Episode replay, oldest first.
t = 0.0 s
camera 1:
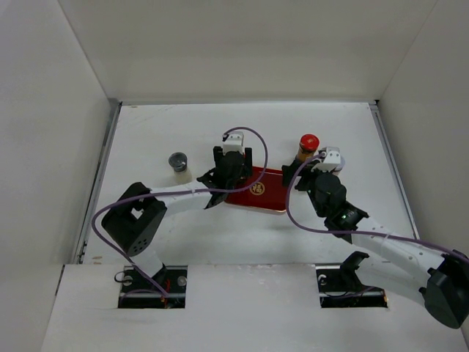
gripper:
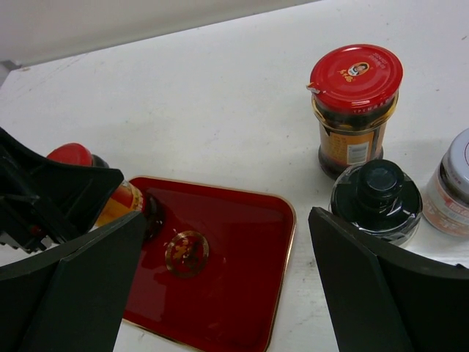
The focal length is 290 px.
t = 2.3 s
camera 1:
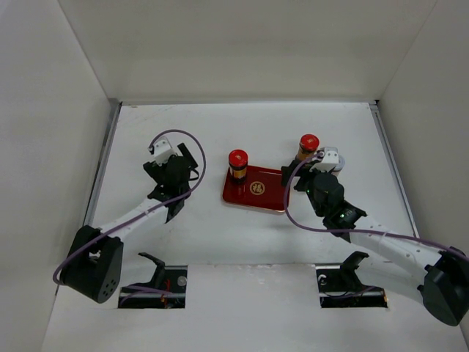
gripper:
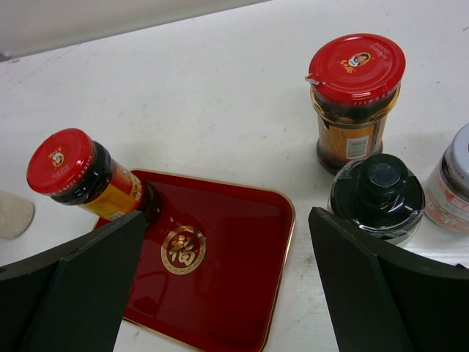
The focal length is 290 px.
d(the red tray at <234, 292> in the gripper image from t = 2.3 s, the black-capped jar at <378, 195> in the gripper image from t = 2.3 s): 0.19 meters
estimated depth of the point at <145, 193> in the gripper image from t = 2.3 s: 0.33 meters
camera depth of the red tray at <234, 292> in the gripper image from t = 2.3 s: 0.29 meters
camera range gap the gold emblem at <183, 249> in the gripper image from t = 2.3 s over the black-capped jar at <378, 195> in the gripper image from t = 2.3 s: 0.17 meters
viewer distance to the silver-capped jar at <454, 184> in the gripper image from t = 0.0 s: 0.21 meters
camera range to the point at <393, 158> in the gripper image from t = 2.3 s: 0.16 meters
